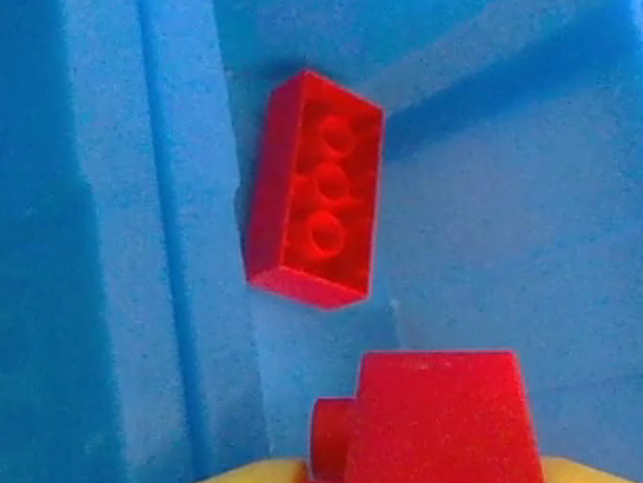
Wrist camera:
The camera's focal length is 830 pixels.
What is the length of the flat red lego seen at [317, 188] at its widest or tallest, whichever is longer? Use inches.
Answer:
Maybe 2.6 in.
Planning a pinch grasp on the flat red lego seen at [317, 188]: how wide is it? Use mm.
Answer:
About 37 mm across.
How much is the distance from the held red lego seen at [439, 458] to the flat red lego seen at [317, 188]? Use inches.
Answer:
About 6.4 in.
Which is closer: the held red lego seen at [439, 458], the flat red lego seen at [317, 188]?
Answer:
Looks like the held red lego.
